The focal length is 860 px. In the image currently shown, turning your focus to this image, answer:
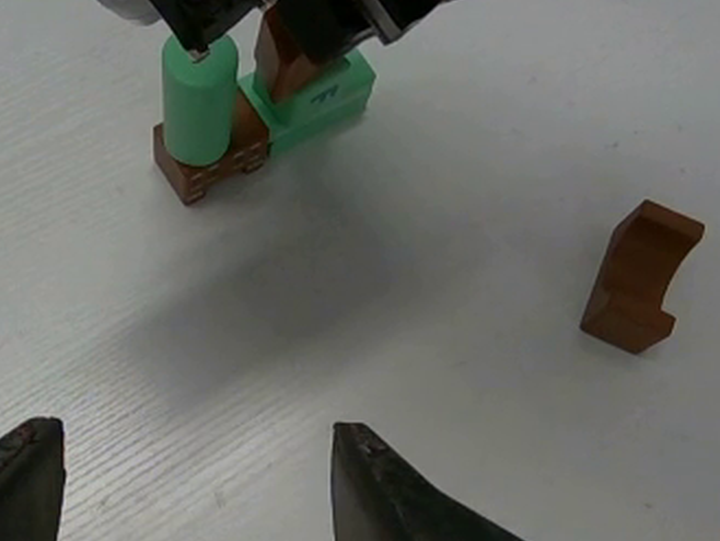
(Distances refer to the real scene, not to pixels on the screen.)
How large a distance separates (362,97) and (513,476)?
0.617 feet

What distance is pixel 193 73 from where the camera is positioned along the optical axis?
1.066 ft

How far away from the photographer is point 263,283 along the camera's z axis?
394 mm

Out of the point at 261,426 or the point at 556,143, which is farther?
the point at 556,143

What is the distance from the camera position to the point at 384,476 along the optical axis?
0.113 meters

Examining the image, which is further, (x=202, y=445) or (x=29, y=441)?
(x=202, y=445)

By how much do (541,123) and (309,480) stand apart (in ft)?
0.713

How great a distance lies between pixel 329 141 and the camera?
429mm

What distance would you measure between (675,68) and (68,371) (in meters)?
0.347

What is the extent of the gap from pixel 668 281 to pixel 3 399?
1.003 ft

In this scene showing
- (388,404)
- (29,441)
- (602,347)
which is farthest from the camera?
(602,347)

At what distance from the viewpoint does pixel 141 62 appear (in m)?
0.425

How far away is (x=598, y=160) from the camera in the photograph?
454 mm

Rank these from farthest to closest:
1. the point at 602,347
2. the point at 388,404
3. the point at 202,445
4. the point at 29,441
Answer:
the point at 602,347 → the point at 388,404 → the point at 202,445 → the point at 29,441

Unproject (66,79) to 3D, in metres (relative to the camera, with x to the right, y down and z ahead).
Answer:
(-0.144, -0.094, 0.414)

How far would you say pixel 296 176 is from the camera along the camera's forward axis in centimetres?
41.8

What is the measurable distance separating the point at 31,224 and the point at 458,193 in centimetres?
20.4

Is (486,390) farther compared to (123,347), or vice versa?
(486,390)

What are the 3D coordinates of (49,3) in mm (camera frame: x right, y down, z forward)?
(-158, -136, 428)

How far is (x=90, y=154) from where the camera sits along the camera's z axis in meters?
0.402

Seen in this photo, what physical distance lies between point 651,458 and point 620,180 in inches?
5.44

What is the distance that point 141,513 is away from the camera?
34.3cm

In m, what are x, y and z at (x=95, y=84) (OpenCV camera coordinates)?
(-0.130, -0.092, 0.416)
